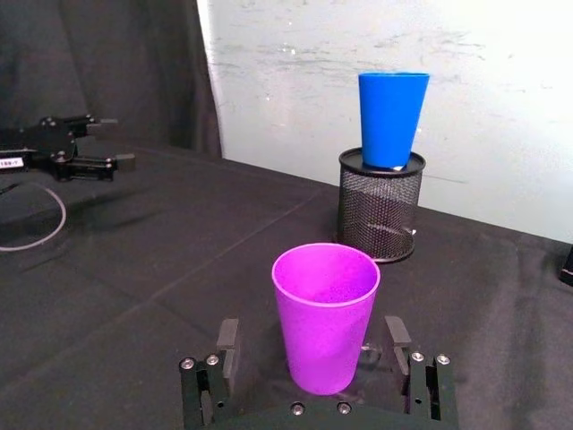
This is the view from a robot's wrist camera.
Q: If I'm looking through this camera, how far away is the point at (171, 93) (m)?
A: 0.943 m.
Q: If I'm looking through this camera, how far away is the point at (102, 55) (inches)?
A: The point at (102, 55) sits about 31.3 in away.
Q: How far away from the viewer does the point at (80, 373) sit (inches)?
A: Somewhere near 9.5 in.
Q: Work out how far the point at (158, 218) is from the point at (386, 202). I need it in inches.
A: Close to 11.4 in.
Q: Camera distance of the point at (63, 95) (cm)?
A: 75.9 cm.
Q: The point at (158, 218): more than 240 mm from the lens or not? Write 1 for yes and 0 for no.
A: 1
